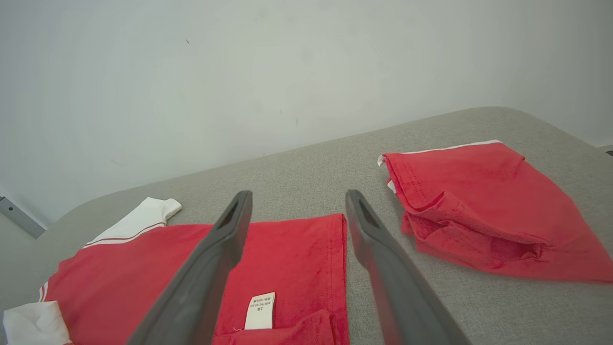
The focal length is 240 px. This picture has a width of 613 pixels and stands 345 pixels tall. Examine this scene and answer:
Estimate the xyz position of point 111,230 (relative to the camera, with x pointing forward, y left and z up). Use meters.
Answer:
(0.387, 0.328, -0.100)

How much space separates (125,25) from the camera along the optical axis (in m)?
0.49

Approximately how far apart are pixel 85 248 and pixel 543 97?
0.99 m

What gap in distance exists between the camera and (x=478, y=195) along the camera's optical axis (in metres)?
0.22

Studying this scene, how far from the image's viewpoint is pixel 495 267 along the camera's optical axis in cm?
18.7

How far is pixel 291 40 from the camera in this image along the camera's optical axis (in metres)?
0.50

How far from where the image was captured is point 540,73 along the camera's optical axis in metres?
0.52

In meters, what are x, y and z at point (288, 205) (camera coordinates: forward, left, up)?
(0.321, 0.024, -0.047)

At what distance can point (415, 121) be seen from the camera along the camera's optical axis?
17.55 inches

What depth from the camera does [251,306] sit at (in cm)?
21.7

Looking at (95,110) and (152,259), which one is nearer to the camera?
(152,259)

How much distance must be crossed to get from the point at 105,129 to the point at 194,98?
0.28 m

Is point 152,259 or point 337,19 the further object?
point 337,19

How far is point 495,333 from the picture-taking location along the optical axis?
0.17 metres

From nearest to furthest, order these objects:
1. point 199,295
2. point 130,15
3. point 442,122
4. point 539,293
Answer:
1. point 199,295
2. point 539,293
3. point 442,122
4. point 130,15

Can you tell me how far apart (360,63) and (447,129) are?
9.73 inches

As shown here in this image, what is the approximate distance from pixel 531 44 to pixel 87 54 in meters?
1.00

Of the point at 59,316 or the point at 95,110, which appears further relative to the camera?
the point at 95,110

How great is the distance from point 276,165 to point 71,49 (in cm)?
56.6

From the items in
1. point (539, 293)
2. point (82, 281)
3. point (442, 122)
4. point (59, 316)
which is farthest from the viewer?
point (442, 122)

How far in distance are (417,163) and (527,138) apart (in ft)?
0.72

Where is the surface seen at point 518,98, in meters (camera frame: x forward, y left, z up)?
(0.557, -0.522, 0.178)

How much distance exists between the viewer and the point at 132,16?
47.7 cm
